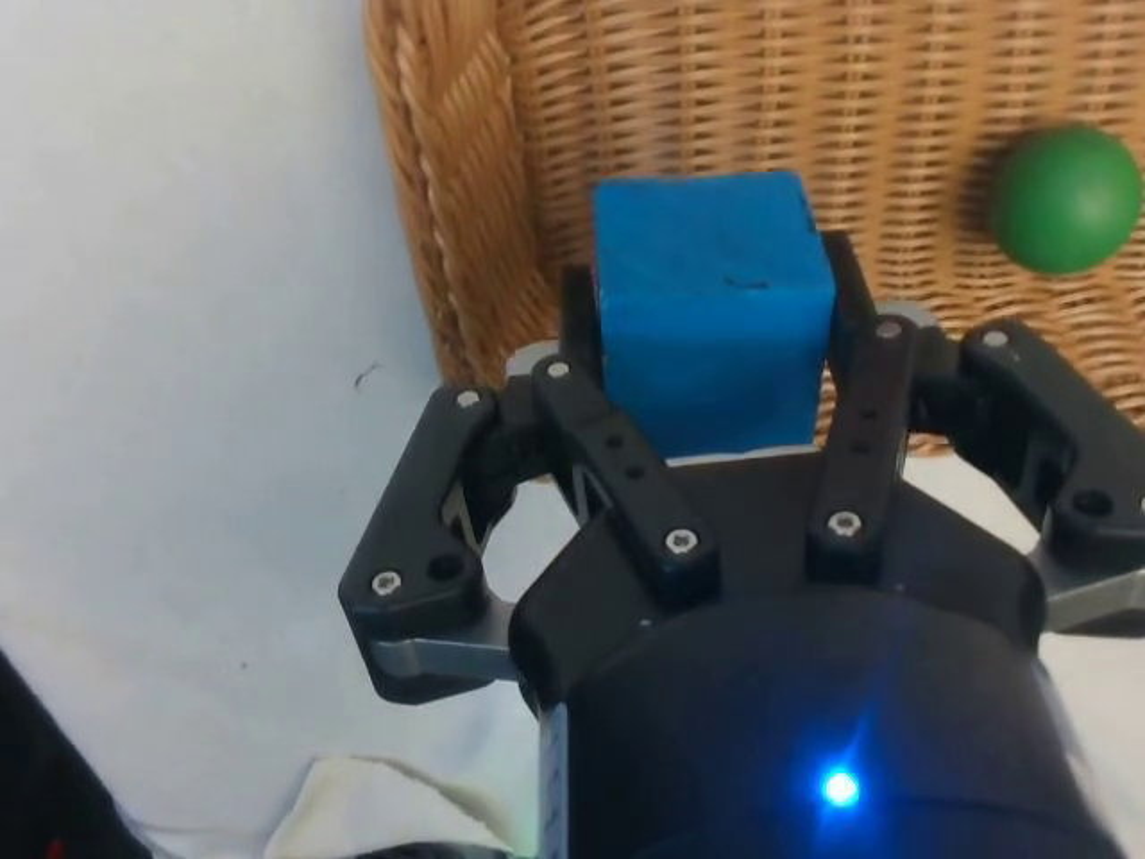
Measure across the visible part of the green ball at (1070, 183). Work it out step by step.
Physical size: about 4.3 cm
Endpoints: (1048, 273), (1085, 126)
Apparent size = sqrt((1085 - 1048)^2 + (273 - 126)^2) = 152 px
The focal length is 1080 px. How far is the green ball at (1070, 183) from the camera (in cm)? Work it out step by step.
Depth = focal length * physical size / apparent size = 1080 * 4.3 / 152 = 30.6 cm
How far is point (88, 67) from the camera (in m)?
0.348
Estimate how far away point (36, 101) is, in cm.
35.6
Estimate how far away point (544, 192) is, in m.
0.358
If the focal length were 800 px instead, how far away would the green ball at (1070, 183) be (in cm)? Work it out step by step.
Depth = focal length * physical size / apparent size = 800 * 4.3 / 152 = 22.6 cm
